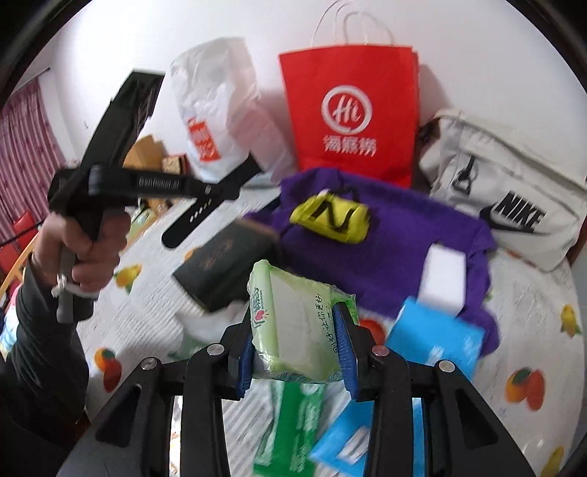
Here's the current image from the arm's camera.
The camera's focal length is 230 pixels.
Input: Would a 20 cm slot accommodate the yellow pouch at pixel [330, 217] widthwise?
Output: yes
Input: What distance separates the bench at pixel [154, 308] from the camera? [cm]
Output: 27.9 cm
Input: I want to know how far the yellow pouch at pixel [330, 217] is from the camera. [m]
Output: 0.336 m
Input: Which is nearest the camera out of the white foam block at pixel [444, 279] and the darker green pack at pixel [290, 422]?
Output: the darker green pack
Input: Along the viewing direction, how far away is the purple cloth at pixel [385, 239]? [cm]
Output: 31.0 cm
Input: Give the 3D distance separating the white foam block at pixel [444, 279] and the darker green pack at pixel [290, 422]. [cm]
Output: 21.4 cm
